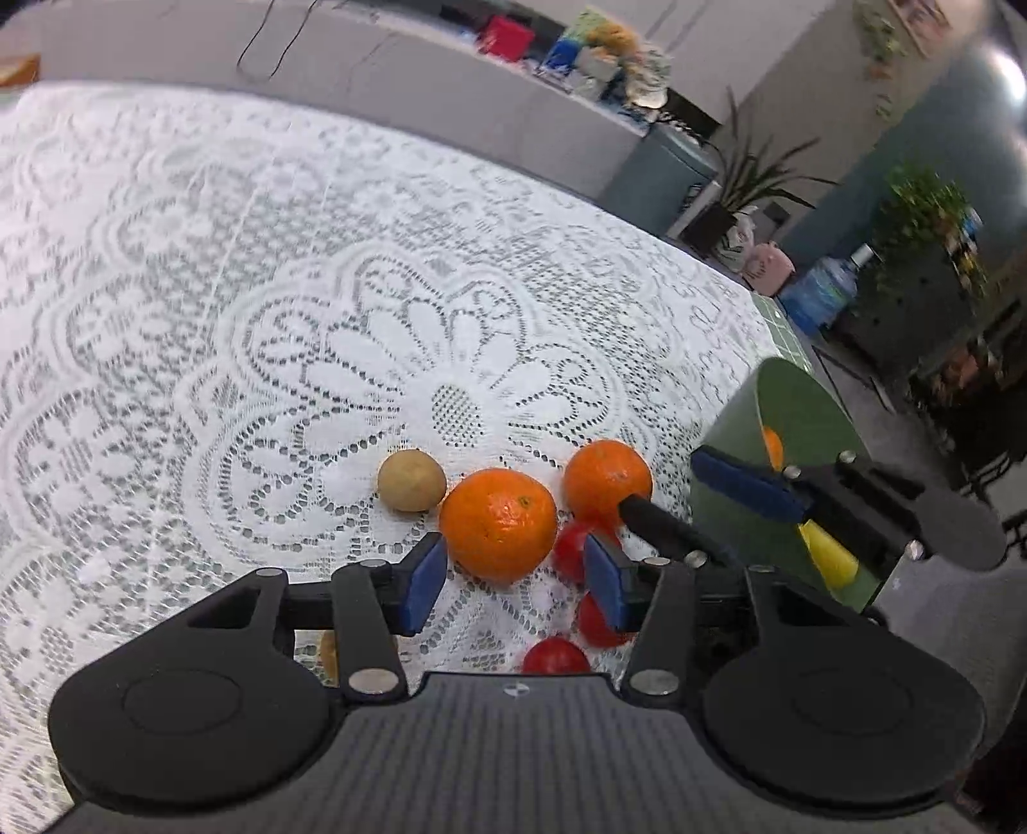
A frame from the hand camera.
What's the minimum gripper opening that fits around the brown kiwi at x=411, y=480?
28 mm or so.
Looking at this photo, is the green bowl at x=739, y=443 or the bigger orange at x=498, y=523 farther from where the picture was taken?
I'd go with the green bowl.
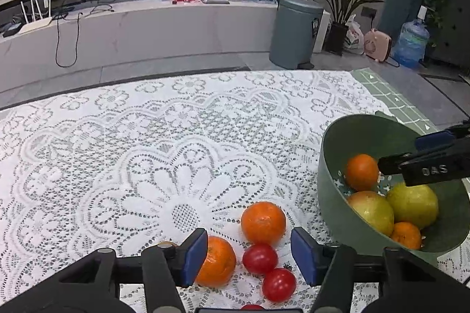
What's the minimum gripper opening that fits around the loose orange at x=263, y=223?
43 mm or so.
Looking at this photo, is the loose orange at x=263, y=223 or the bowl at x=336, y=143 farther from where the picture was taken?
I'd go with the bowl.
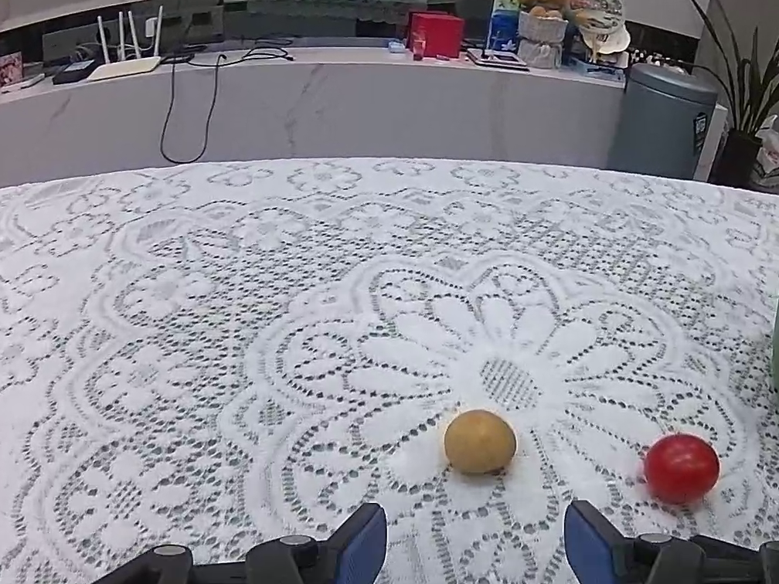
What's the minimum gripper opening that fits around the brown fruit at x=480, y=442?
29 mm or so.
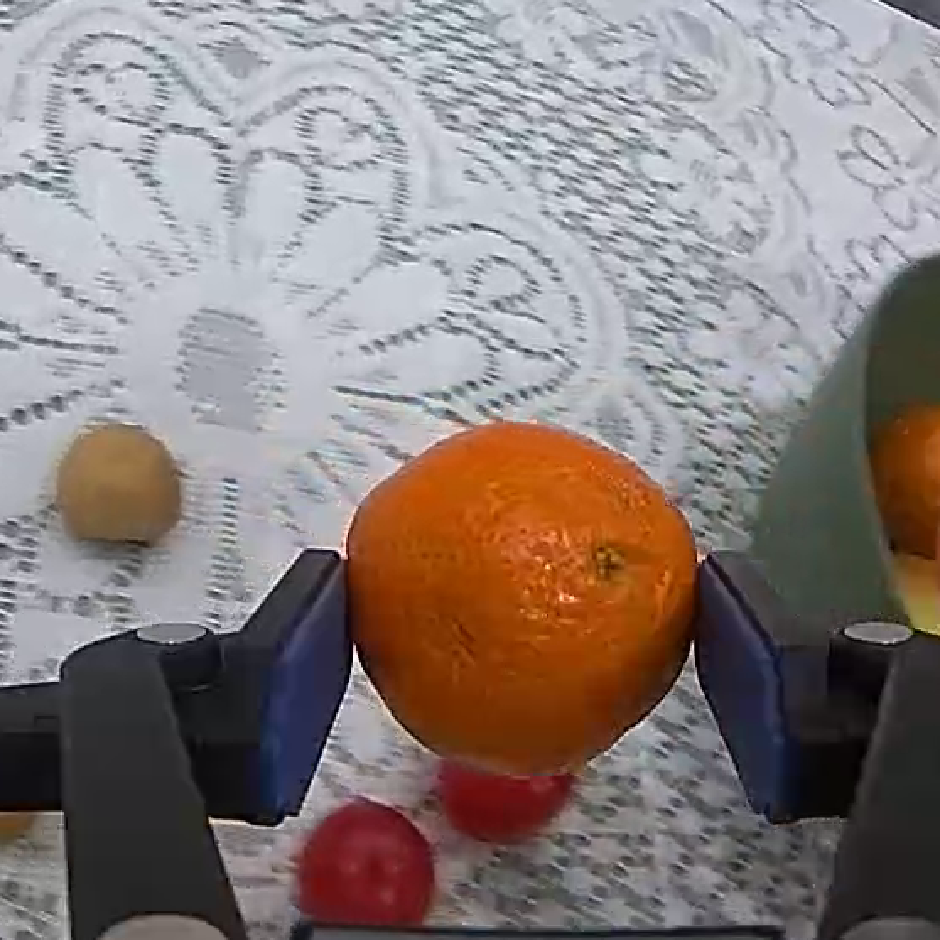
What's the minimum gripper opening that fits around the larger orange at x=524, y=593?
42 mm or so.
